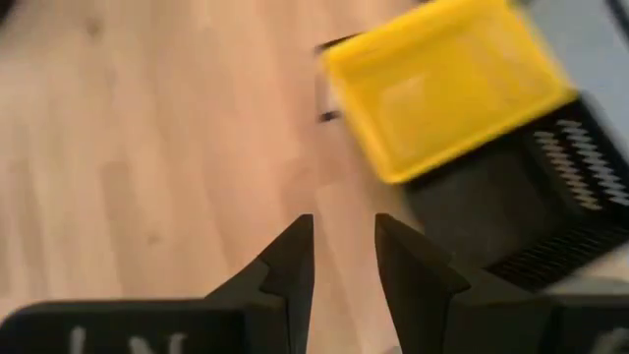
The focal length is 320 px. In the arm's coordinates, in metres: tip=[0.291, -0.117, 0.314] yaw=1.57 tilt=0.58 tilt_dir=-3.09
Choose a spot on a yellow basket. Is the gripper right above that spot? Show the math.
Yellow basket: at (443, 84)
Where the gripper would land: (329, 245)
Error right in the image: about 0.105 m
Error up in the image: about 0.143 m
Image right, in the arm's axes = (cos(yaw), sin(yaw)) = (cos(1.57), sin(1.57)) = (0.001, 1.000)
Image up, in the arm's axes = (-sin(yaw), cos(yaw)) = (-1.000, 0.001)
Move = error right * image right + error up * image up = 0.105 * (0.001, 1.000) + 0.143 * (-1.000, 0.001) = (-0.143, 0.105) m
Goal = tip + move = (0.291, -0.117) + (-0.143, 0.105) = (0.148, -0.012) m
Length of the move = sqrt((-0.143)^2 + 0.105^2) = 0.177 m
Lined up (within 0.02 m)? 0.177 >= 0.02, so no
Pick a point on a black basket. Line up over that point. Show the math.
Black basket: at (511, 206)
Where the gripper would land: (329, 245)
Error right in the image: about 0.161 m
Error up in the image: about 0.032 m
Image right, in the arm's axes = (cos(yaw), sin(yaw)) = (cos(1.57), sin(1.57)) = (0.001, 1.000)
Image up, in the arm's axes = (-sin(yaw), cos(yaw)) = (-1.000, 0.001)
Move = error right * image right + error up * image up = 0.161 * (0.001, 1.000) + 0.032 * (-1.000, 0.001) = (-0.032, 0.161) m
Goal = tip + move = (0.291, -0.117) + (-0.032, 0.161) = (0.259, 0.044) m
Length of the move = sqrt((-0.032)^2 + 0.161^2) = 0.164 m
Lined up before moving (within 0.02 m)? 0.164 >= 0.02, so no
